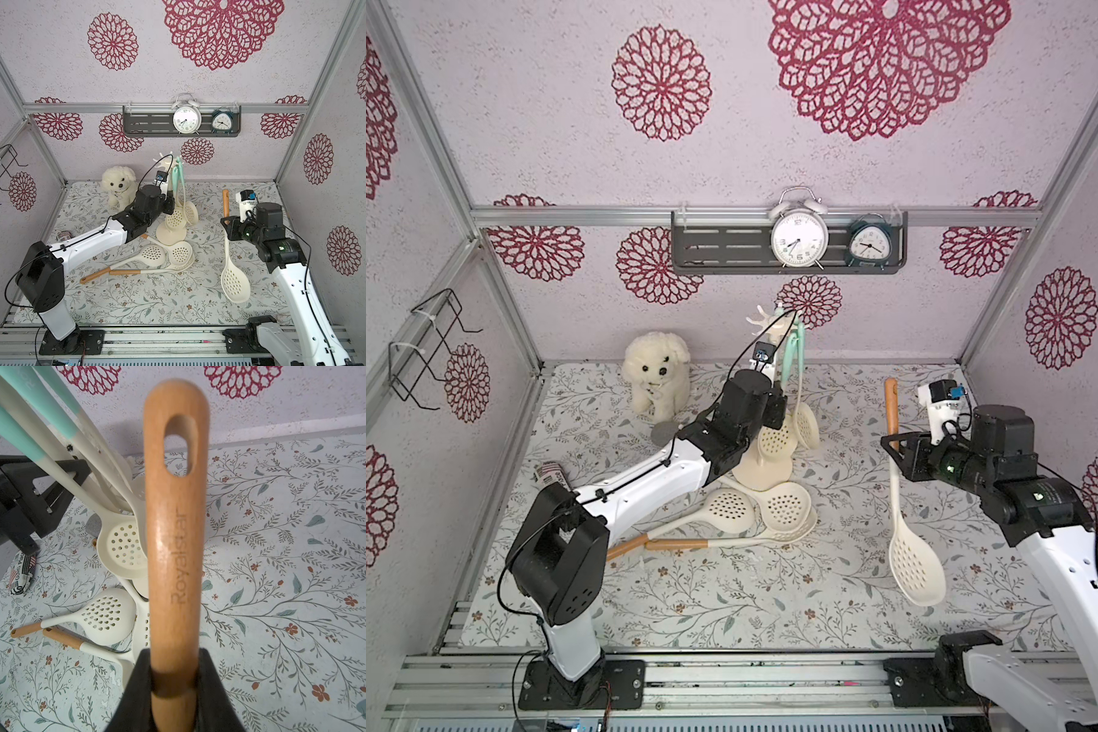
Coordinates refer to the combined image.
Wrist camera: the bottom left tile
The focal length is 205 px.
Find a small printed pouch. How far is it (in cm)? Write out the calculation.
Location: (23, 569)
Endpoints: (10, 572), (32, 576)
Size in the image = sqrt((32 - 10)^2 + (576 - 572)^2) = 22 px
Physical size ≈ 6.2 cm
Distance from the camera = focal length * physical size / size in the image = 205 * 6.2 / 22 = 57.8 cm
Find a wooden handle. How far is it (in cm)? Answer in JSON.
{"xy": [175, 525], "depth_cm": 6.3}
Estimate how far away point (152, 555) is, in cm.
6.7
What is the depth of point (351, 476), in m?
0.377
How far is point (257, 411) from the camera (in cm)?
48.5
